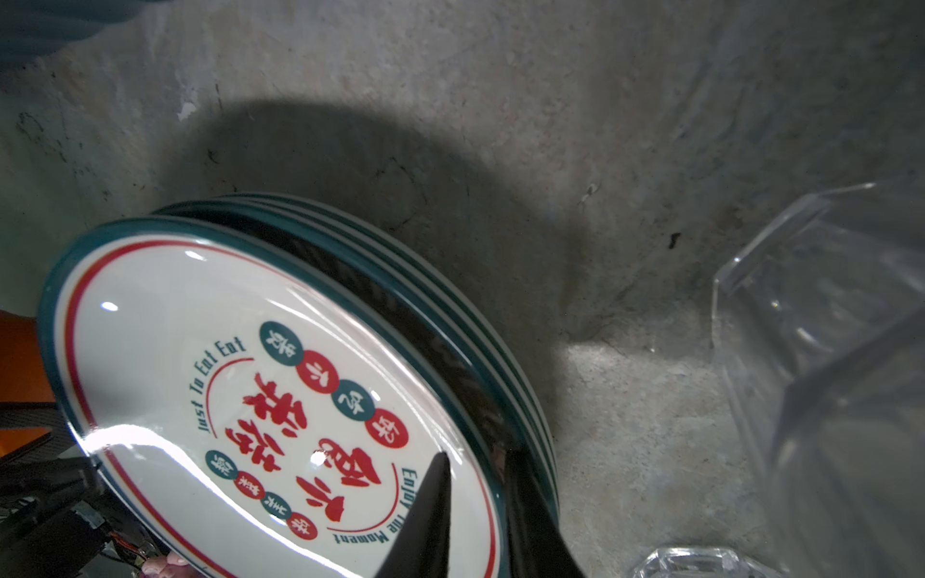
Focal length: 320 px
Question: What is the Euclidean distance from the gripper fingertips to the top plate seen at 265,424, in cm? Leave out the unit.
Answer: 10.2

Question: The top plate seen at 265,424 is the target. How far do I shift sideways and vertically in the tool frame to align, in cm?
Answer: left 9.0, down 2.7

